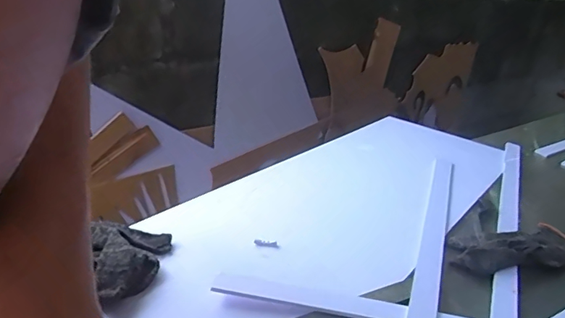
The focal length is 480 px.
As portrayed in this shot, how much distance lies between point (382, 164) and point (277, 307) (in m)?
0.50

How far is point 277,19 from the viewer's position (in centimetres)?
129.8

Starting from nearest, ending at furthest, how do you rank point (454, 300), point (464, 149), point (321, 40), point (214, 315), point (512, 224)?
point (214, 315), point (454, 300), point (512, 224), point (464, 149), point (321, 40)

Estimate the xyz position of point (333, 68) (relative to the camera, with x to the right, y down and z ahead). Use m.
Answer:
(0.160, -0.281, 1.501)

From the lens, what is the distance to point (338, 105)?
153.0cm

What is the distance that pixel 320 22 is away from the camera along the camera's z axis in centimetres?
147.7

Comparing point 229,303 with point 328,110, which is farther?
point 328,110

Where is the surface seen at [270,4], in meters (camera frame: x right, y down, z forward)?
(-0.028, -0.402, 1.283)

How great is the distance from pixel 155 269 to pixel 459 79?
153.7 centimetres

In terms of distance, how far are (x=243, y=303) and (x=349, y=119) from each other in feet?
3.75

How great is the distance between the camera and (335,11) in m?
1.48

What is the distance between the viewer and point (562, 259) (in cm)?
55.5

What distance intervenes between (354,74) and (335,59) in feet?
0.28

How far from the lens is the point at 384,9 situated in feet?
5.14

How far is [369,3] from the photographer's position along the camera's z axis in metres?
1.53

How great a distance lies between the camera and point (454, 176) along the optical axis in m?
0.84

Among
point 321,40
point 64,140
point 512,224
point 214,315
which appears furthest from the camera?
point 321,40

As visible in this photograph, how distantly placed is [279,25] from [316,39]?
0.21 m

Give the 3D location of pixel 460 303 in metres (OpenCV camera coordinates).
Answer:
(0.204, 0.165, 0.535)

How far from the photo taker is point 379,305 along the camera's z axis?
0.46 metres

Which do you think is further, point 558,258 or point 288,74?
point 288,74

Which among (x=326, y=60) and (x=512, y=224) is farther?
(x=326, y=60)

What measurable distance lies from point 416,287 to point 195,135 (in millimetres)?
937
